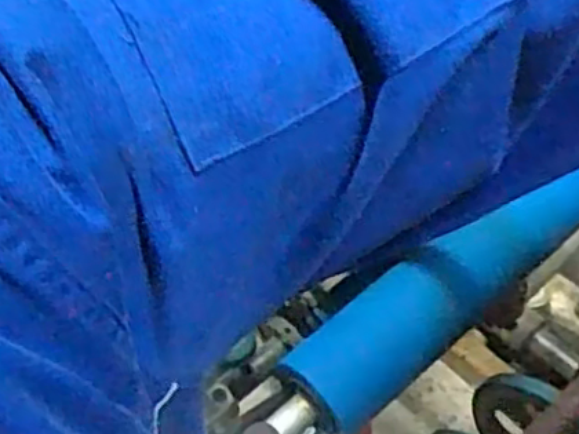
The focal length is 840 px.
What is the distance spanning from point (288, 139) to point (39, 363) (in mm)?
102

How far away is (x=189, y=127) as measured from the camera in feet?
0.830

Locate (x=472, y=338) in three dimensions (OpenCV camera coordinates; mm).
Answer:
(215, 143, 986)

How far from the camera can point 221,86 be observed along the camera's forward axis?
0.838ft

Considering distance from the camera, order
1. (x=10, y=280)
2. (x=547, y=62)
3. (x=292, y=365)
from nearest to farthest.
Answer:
(x=10, y=280)
(x=547, y=62)
(x=292, y=365)

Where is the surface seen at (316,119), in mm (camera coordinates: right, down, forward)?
(9, -31, 269)

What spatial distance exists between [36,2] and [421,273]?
0.467 m

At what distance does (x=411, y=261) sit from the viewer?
0.660 meters

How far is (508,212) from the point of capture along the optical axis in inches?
26.20

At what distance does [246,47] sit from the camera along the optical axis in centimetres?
25.8

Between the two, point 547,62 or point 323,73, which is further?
point 547,62

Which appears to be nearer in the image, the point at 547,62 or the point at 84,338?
the point at 84,338

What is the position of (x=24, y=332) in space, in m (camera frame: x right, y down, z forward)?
(-0.074, 0.032, 0.233)

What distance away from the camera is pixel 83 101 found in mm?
238

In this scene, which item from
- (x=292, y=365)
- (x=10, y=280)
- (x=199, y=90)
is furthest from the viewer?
(x=292, y=365)

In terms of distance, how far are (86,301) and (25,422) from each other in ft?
0.125

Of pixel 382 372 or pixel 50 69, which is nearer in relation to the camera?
pixel 50 69

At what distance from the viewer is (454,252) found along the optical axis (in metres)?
0.661

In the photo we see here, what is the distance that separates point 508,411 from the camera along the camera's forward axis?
0.763 meters

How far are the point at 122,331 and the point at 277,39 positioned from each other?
0.104 m

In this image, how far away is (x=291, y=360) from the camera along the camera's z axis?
62.2 cm

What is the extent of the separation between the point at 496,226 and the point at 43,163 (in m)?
0.493

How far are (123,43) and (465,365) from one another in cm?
82.0
